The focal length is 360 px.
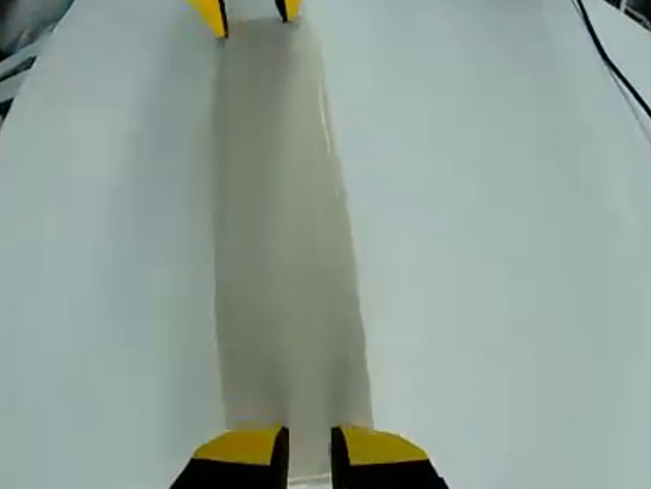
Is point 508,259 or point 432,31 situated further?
point 432,31

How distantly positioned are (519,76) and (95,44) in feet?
1.11

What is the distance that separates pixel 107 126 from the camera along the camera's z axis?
7.34 inches

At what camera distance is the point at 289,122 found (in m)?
0.19

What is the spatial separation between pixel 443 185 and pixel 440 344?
0.281ft

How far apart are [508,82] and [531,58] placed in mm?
58

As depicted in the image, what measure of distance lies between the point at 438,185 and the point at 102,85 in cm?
23.1

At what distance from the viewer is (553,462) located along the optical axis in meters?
0.14

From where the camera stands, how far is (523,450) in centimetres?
14.7

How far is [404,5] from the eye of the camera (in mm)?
243

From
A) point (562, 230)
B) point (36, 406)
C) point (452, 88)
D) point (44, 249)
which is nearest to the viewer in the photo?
point (36, 406)

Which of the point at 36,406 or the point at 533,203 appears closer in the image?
the point at 36,406

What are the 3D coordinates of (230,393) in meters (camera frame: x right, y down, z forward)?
(-0.042, 0.067, 0.147)

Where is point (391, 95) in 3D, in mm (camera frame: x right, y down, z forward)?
(41, -93, 207)

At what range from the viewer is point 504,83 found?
224mm

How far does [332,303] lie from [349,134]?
3.72 inches

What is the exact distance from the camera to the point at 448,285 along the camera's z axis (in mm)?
172

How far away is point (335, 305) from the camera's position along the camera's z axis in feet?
0.54

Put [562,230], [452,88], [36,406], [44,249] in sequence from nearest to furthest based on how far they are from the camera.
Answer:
[36,406]
[44,249]
[562,230]
[452,88]

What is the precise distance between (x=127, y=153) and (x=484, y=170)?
0.687 feet

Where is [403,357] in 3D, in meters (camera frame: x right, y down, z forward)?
(0.037, 0.053, 0.159)

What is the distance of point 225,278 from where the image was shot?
163 mm

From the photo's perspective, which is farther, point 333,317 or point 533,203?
point 533,203
